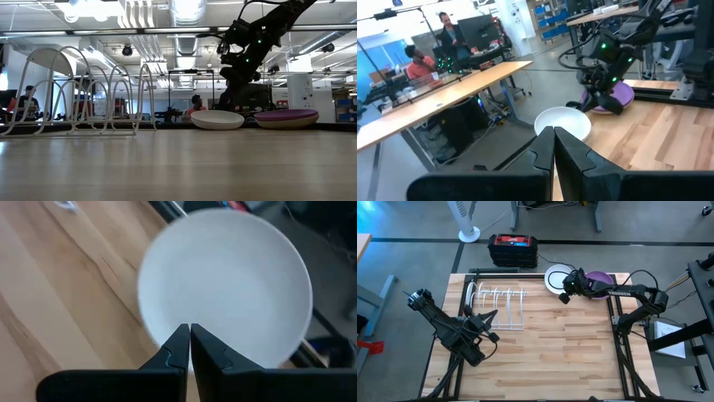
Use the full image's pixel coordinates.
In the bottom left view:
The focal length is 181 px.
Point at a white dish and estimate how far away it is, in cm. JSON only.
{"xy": [234, 273], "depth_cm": 23.5}
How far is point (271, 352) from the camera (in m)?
0.203
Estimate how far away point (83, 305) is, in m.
0.207
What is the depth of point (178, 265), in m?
0.228
